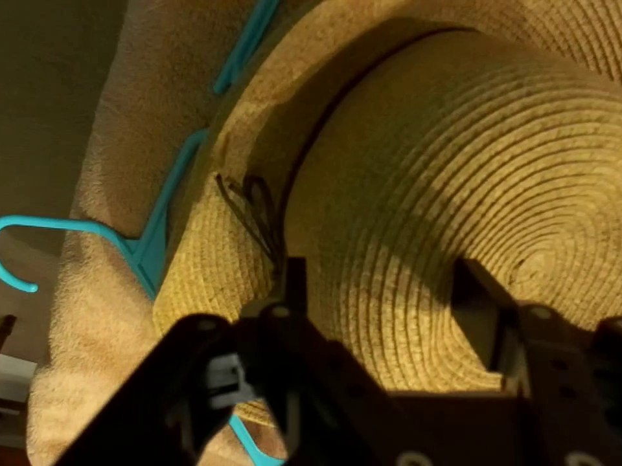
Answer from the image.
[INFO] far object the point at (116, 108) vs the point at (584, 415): the point at (116, 108)
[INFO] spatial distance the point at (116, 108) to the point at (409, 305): 0.187 m
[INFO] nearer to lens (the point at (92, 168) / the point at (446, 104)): the point at (446, 104)
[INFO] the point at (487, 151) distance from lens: 0.166 m
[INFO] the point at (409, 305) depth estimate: 0.177 m
